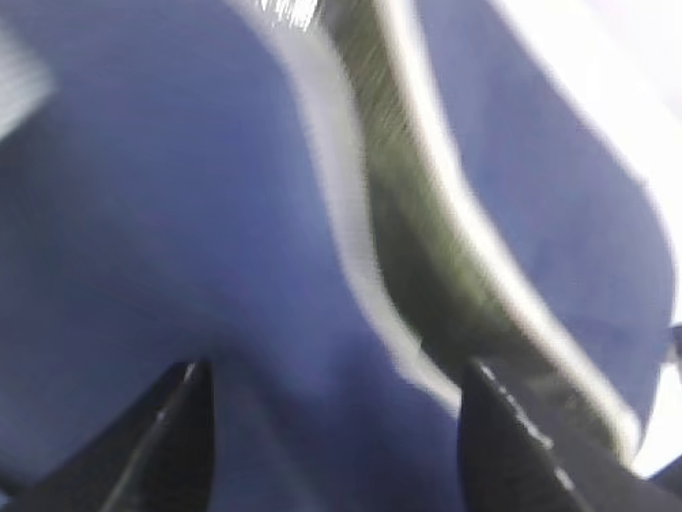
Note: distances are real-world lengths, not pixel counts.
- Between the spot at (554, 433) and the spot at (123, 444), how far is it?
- My estimate is 6.2 cm.
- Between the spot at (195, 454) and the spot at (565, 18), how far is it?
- My estimate is 69.4 cm.
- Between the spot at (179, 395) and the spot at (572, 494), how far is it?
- My estimate is 5.9 cm.
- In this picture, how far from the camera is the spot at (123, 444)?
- It's 9.5 cm away.
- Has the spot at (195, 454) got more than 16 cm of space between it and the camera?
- Nope.
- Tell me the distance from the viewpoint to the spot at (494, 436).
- Roughly 11.4 cm.
